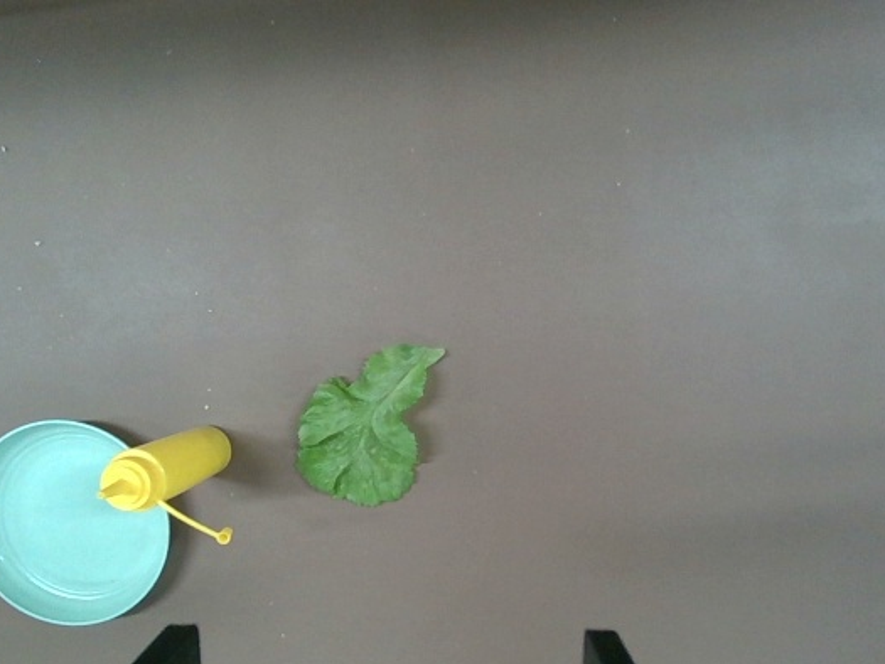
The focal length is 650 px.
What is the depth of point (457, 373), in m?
0.595
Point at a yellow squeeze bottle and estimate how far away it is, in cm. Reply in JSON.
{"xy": [154, 472], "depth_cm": 47.3}
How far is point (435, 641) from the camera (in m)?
0.626
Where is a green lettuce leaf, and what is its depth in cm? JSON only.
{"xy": [356, 439], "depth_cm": 59.3}
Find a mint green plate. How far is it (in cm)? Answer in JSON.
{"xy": [71, 560], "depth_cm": 62.8}
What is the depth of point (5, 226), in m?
0.602
